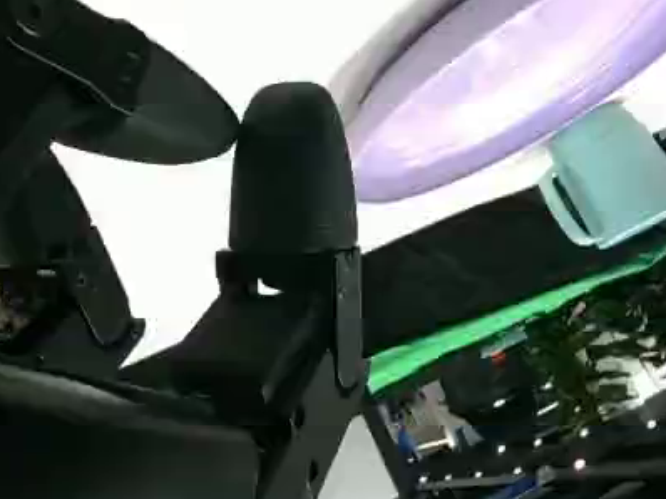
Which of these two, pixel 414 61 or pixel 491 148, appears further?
pixel 491 148

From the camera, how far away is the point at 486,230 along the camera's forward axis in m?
1.032

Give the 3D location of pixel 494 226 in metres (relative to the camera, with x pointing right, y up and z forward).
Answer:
(0.244, 0.034, 1.037)

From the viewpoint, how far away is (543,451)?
5098 millimetres

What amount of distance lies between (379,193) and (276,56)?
0.498 ft

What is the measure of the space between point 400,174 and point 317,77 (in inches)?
5.24

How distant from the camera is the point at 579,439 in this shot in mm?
5024

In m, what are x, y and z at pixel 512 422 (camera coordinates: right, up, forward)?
(1.000, -0.976, 3.767)

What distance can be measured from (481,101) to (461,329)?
0.675 m

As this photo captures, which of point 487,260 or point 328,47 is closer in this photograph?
point 328,47

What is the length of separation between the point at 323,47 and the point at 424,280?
762 mm

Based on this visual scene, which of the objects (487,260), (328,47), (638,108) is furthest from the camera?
(487,260)

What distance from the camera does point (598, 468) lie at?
16.252 feet

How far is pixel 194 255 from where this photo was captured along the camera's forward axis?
40.9 cm

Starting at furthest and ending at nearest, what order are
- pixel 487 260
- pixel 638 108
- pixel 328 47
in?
pixel 487 260 > pixel 638 108 > pixel 328 47

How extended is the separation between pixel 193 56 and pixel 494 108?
0.732ft

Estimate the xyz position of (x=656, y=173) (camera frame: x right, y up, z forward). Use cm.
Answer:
(23.8, 5.6, 51.2)

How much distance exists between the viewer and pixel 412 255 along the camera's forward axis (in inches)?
38.94

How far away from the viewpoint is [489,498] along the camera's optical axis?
5.455 m

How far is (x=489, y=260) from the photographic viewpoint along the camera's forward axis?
1020 mm

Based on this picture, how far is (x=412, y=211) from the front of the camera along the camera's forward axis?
562mm

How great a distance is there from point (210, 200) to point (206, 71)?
0.398 ft

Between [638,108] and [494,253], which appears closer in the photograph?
[638,108]
